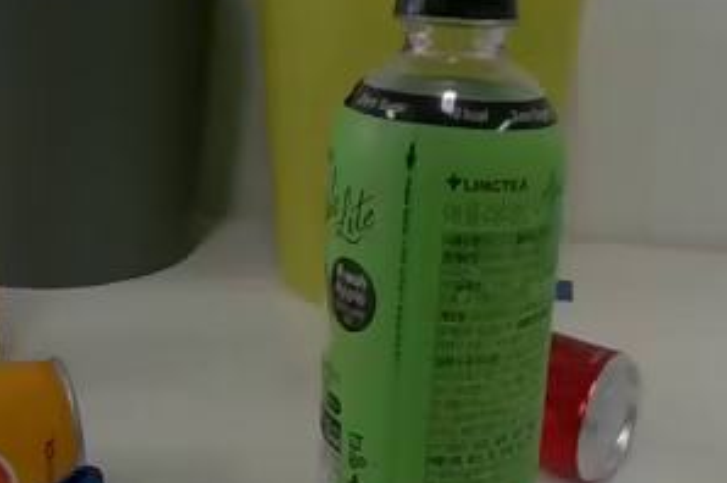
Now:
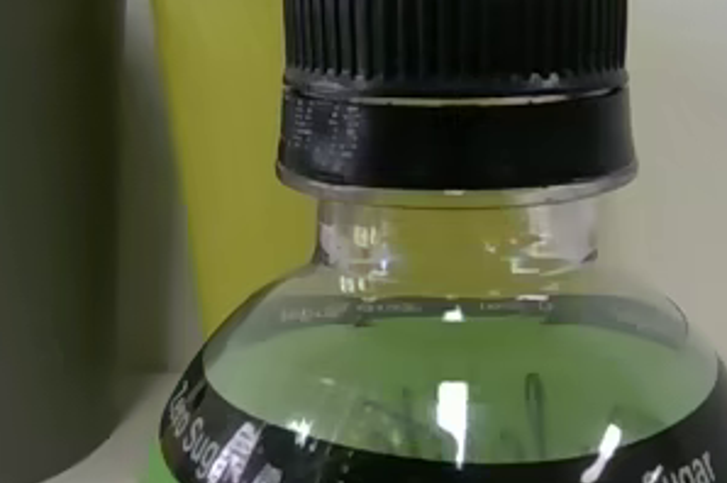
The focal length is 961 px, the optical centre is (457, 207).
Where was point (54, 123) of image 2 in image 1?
[175, 10]
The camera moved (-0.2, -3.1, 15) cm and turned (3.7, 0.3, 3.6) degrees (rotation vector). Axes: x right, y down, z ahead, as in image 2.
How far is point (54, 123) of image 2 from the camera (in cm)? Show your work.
In image 1: (175, 10)
Lens distortion: small
Without the rotation = (175, 10) rotated by (-3.7, -0.3, -3.6) degrees = (163, 92)
Parallax in x = 163 - 54 = 109 px
Pixels from centre = 163 - 457 = -294 px
Depth = (focal length · move right - pixels from centre · move ahead) / parallax = (961 · (-0.2) - (-294) · 15) / 109 = (-192.2 - (-4410)) / 109 = 4217.8 / 109 = 38.7 cm
